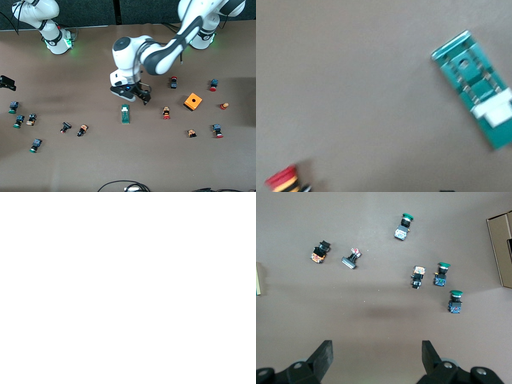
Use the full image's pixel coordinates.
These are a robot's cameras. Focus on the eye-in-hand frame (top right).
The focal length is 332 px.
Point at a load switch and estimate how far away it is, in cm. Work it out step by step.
Location: (483, 90)
Endpoints: (465, 104), (502, 78)
Apparent size = √((502 − 465)² + (104 − 78)²) = 45 px
Physical size ≈ 4.4 cm
Depth = focal length × physical size / apparent size = 332 × 4.4 / 45 = 32.5 cm
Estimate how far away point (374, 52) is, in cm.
39.2
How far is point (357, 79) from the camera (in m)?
0.398
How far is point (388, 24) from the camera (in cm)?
38.6
